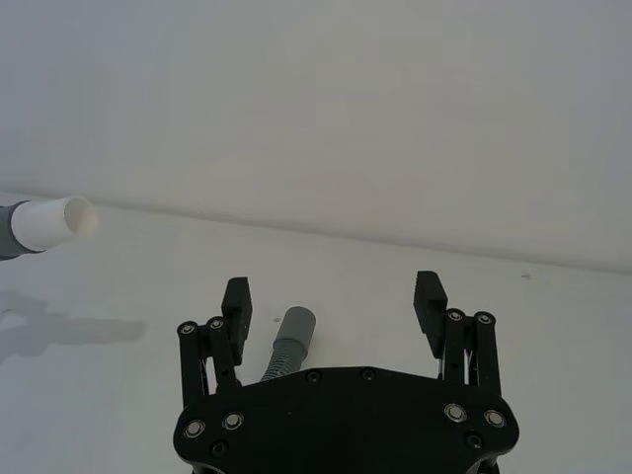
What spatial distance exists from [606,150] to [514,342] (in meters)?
0.205

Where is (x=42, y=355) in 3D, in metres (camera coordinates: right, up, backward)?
(-0.209, -0.091, -0.292)

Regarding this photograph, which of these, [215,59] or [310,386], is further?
[215,59]

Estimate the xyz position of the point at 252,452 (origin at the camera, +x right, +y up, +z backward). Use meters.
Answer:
(-0.015, -0.050, -0.089)

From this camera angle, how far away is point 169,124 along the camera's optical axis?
43.2 centimetres

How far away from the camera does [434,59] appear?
0.347 meters

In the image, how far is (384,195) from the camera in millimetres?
434

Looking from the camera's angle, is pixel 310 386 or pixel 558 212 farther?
pixel 558 212

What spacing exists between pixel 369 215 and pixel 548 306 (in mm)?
202

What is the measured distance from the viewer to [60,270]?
37.7 cm

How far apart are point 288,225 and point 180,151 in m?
0.153

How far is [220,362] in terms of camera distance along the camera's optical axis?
5.27 inches

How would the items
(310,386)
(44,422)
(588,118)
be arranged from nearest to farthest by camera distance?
(310,386) → (44,422) → (588,118)

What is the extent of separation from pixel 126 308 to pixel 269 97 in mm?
244

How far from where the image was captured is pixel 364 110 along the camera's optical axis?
38.5 cm

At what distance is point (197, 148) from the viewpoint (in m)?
0.442

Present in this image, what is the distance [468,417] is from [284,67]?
35.6cm

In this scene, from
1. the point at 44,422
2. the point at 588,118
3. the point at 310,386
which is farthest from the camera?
the point at 588,118

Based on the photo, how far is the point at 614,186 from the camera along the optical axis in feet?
1.239

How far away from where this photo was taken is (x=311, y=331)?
0.289 meters

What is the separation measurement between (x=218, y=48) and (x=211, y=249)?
20.3 centimetres

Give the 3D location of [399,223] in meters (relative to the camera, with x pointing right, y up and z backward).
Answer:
(0.094, 0.015, -0.447)
